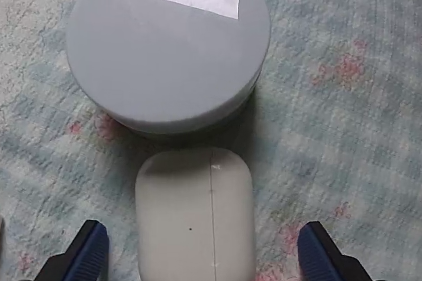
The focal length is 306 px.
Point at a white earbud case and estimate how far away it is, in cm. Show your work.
Location: (196, 225)
Endpoints: (137, 230), (255, 224)
Size in pixels = √((255 − 137)² + (230 − 224)²) = 118 px
True size ≈ 4.1 cm
Depth = focal length × true size / size in pixels = 306 × 4.1 / 118 = 10.6 cm
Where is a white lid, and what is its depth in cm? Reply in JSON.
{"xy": [168, 36], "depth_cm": 8.8}
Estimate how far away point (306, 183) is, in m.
0.113
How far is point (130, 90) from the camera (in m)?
0.085
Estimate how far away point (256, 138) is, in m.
0.117
